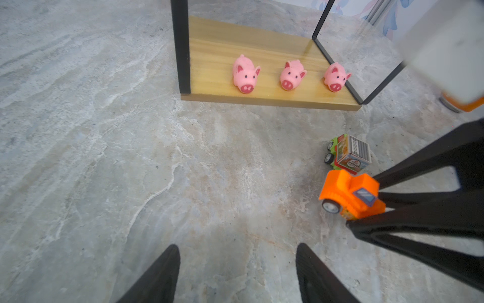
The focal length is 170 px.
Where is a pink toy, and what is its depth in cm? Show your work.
Location: (244, 72)
Endpoints: (233, 66), (256, 83)
Apparent size = √((256 − 233)² + (83 − 66)²) = 29 px
Real size ≈ 3.6 cm
Distance = focal length × real size / apparent size = 170 × 3.6 / 29 = 21.1 cm
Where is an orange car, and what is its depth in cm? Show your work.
Location: (348, 195)
Endpoints: (349, 219), (356, 176)
Apparent size = √((356 − 349)² + (219 − 176)²) = 44 px
Real size ≈ 3.1 cm
Distance = focal length × real size / apparent size = 170 × 3.1 / 44 = 12.0 cm
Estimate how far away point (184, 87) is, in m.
0.20
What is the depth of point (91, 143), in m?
0.16
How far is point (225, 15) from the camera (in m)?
0.37
